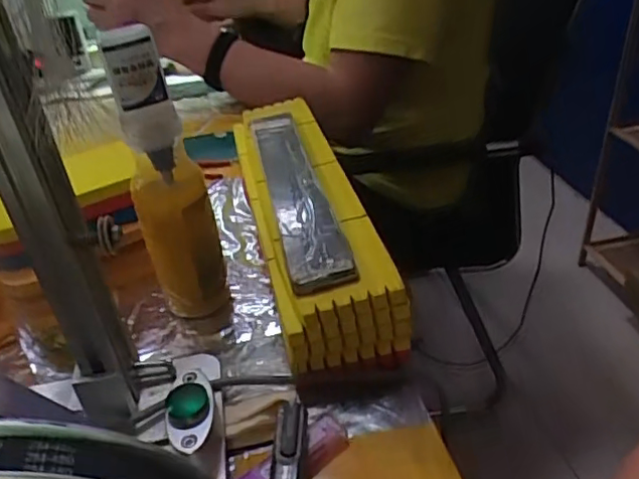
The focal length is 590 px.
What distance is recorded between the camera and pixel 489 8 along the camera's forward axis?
80.2cm

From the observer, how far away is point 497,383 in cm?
133.9

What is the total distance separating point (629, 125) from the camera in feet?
4.860

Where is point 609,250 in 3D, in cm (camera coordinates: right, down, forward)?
(84.6, 3.1, 172.6)

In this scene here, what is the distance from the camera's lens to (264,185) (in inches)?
20.75

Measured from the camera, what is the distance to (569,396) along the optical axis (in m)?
1.396

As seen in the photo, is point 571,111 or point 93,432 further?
point 571,111

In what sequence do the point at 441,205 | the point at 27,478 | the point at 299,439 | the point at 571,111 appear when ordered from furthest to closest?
1. the point at 571,111
2. the point at 441,205
3. the point at 299,439
4. the point at 27,478

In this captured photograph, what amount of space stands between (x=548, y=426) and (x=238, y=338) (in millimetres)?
1158

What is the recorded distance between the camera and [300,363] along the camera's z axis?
384 millimetres

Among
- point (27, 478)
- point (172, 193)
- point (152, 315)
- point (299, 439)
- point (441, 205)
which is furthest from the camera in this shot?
point (441, 205)

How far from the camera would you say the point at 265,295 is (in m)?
0.488

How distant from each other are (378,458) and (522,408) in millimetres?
1138

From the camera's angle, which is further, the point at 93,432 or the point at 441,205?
the point at 441,205

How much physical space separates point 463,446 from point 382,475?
3.600ft

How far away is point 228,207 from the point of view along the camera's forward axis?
62.6 centimetres

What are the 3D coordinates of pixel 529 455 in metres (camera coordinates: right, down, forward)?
(0.486, 0.498, 1.365)

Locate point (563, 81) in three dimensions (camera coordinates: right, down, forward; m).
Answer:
(0.406, -0.264, 0.985)

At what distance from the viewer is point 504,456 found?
4.443 feet

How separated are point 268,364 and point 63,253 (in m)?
0.170

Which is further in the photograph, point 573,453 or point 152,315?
point 573,453

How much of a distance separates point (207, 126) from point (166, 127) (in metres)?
0.445

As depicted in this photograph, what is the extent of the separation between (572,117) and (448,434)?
2.553 ft
